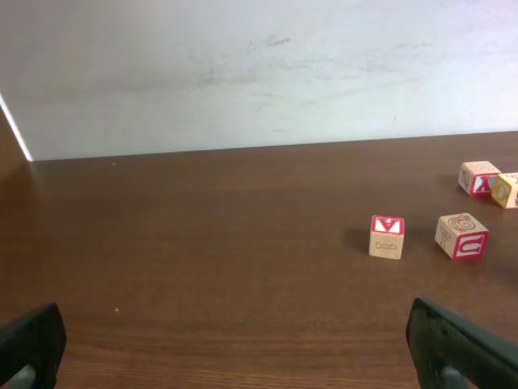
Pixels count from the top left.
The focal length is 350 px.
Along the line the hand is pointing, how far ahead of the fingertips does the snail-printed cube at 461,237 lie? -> 0.200 m.
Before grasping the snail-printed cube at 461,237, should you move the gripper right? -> Yes.
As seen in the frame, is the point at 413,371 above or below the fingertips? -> Below.
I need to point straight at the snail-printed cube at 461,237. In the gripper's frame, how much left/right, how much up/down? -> Right: 0.206 m, then down: 0.103 m.
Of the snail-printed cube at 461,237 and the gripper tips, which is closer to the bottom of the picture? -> The gripper tips.
